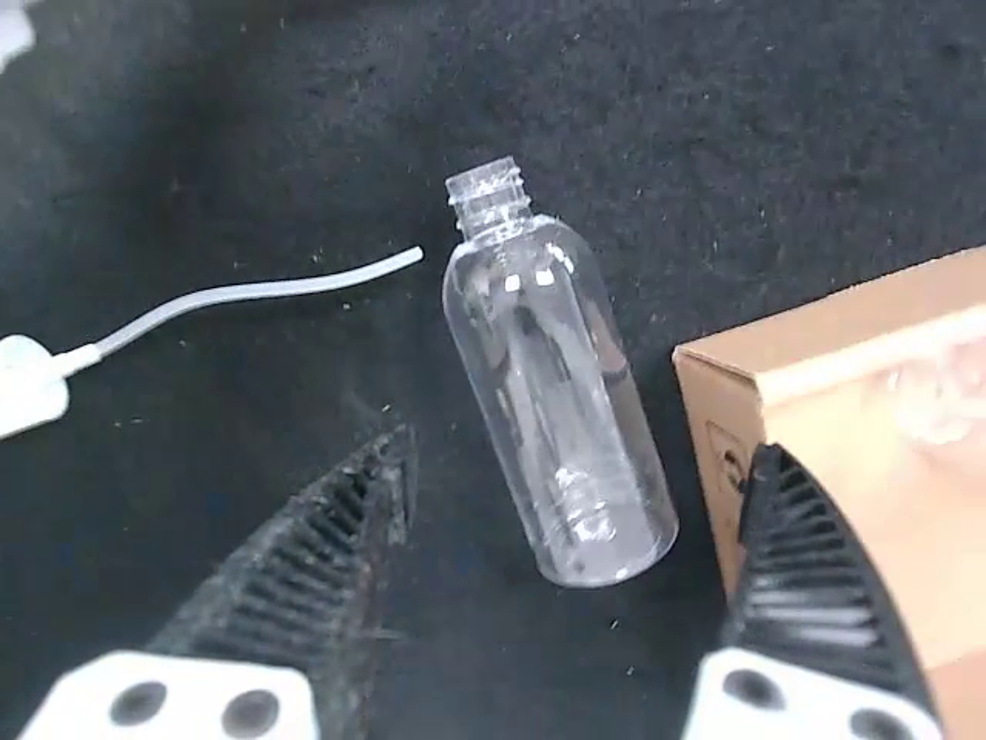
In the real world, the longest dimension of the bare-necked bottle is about 0.117 m.
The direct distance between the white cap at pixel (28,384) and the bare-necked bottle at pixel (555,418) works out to 0.144 m.
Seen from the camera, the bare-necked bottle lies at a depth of 0.185 m.
